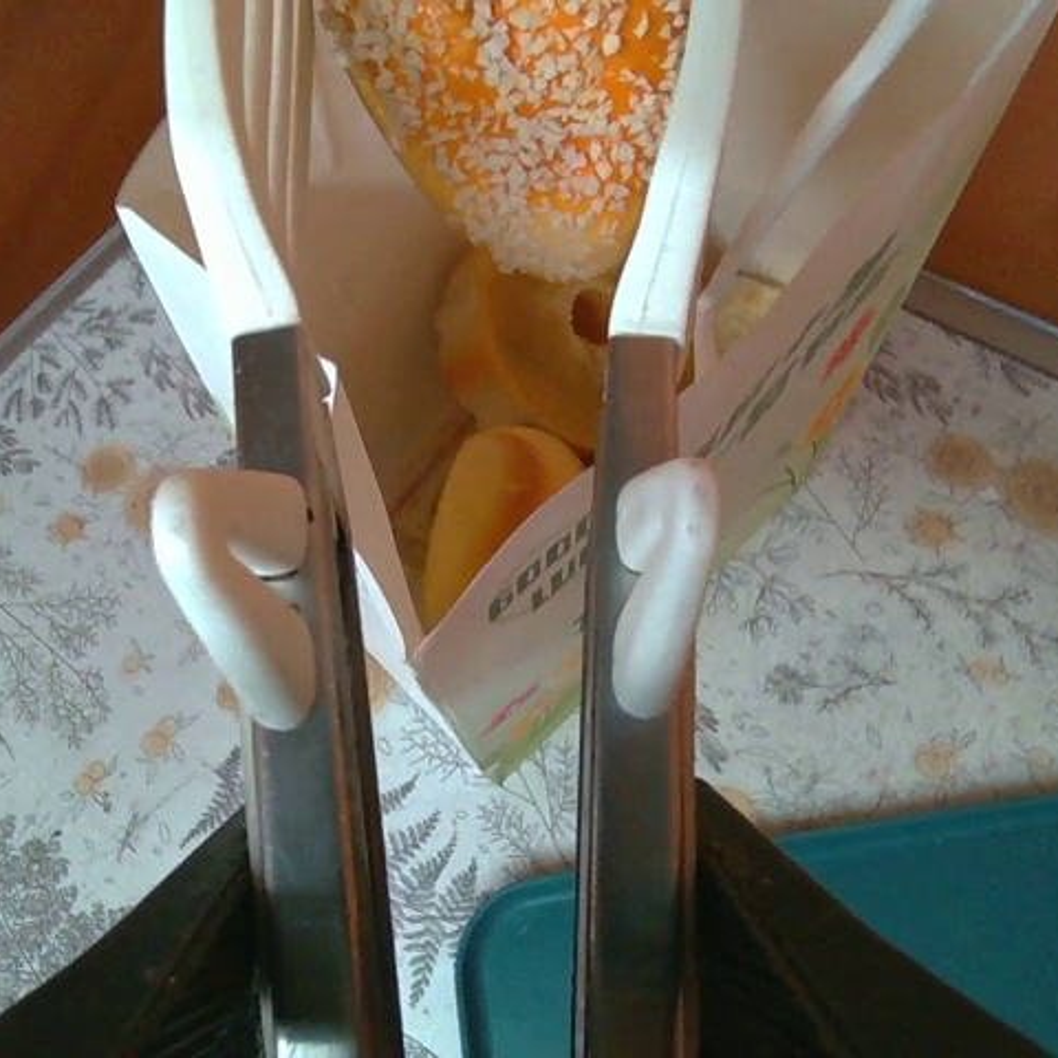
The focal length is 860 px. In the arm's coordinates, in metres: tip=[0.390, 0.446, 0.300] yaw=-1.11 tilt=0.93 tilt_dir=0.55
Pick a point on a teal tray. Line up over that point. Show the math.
Teal tray: pixel (1026, 902)
Going straight down, the gripper lands at: (559, 922)
Offset right in the picture: about 0.178 m
Offset up in the picture: about 0.002 m
Picture right, in the arm's axes = (cos(yaw), sin(yaw)) = (cos(-1.11), sin(-1.11)) = (0.445, -0.896)
Picture up, in the arm's axes = (-sin(yaw), cos(yaw)) = (0.896, 0.445)
Move = offset right * picture right + offset up * picture up = 0.178 * (0.445, -0.896) + 0.002 * (0.896, 0.445) = (0.081, -0.159) m
Goal = tip + move = (0.390, 0.446) + (0.081, -0.159) = (0.471, 0.287) m
Distance to move = sqrt(0.081^2 + (-0.159)^2) = 0.178 m
Lined up before the move (within 0.02 m)? 0.178 >= 0.02, so no
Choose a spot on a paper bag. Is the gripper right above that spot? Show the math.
Paper bag: pixel (380, 274)
Going straight down, the gripper lands at: (559, 922)
Offset right in the picture: about -0.039 m
Offset up in the picture: about 0.180 m
Picture right, in the arm's axes = (cos(yaw), sin(yaw)) = (cos(-1.11), sin(-1.11)) = (0.445, -0.896)
Picture up, in the arm's axes = (-sin(yaw), cos(yaw)) = (0.896, 0.445)
Move = offset right * picture right + offset up * picture up = -0.039 * (0.445, -0.896) + 0.180 * (0.896, 0.445) = (0.144, 0.115) m
Goal = tip + move = (0.390, 0.446) + (0.144, 0.115) = (0.534, 0.561) m
Distance to move = sqrt(0.144^2 + 0.115^2) = 0.184 m
Lined up (within 0.02 m)? 0.184 >= 0.02, so no
